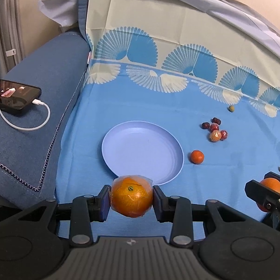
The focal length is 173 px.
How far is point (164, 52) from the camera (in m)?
0.648
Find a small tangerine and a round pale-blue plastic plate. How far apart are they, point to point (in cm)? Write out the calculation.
Small tangerine: at (197, 156), depth ≈ 42.3 cm
Round pale-blue plastic plate: at (128, 152), depth ≈ 42.1 cm
Offset across the image ≈ 17.7 cm
Depth offset = 42.3 - 42.1 = 0.2 cm
Straight-line distance = √(offset across the image² + depth offset²) = √(17.7² + 0.2²) = 17.7 cm
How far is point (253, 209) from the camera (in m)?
0.357
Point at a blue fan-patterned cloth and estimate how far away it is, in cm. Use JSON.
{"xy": [242, 154], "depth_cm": 47.8}
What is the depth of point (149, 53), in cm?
65.1
